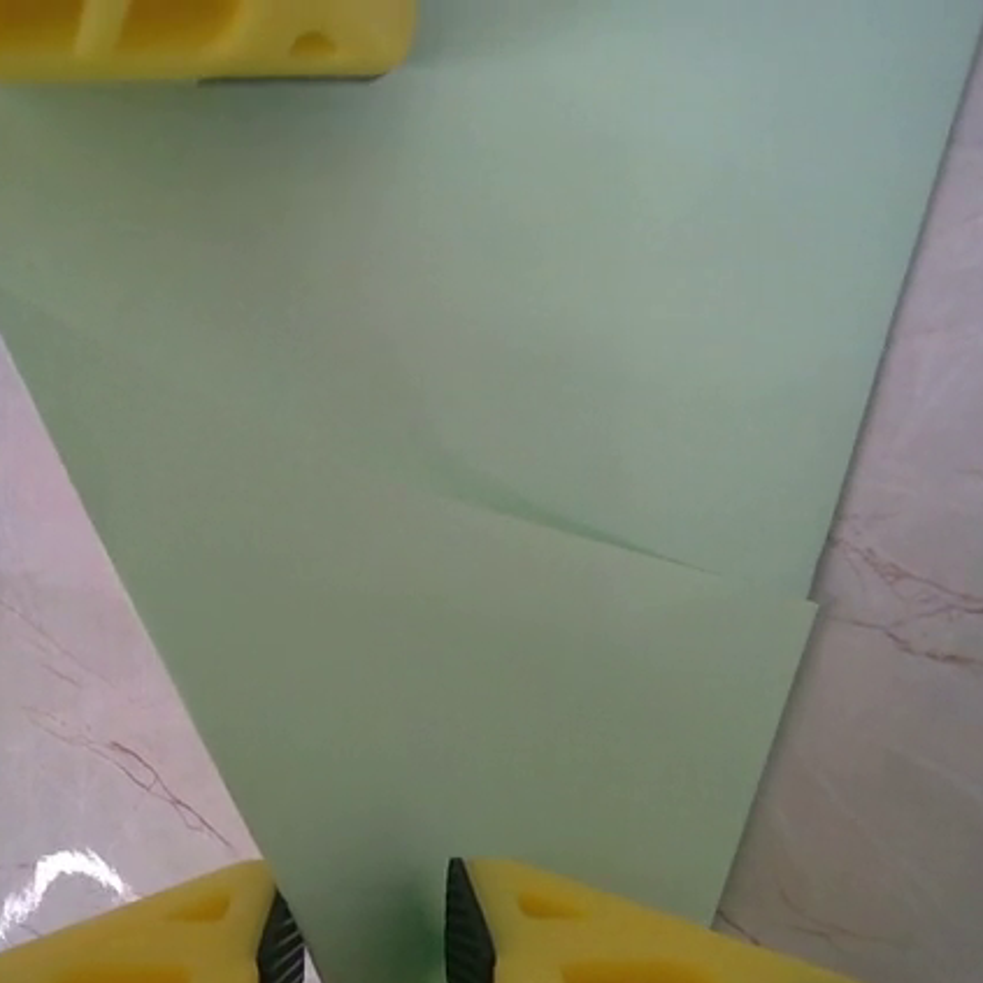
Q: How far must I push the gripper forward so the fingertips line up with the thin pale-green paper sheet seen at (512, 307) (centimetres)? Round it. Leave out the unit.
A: 4
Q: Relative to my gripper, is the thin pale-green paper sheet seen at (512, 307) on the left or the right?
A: right
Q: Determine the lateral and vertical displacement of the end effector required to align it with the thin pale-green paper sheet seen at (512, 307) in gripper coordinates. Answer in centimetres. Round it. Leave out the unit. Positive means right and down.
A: [2, -5]
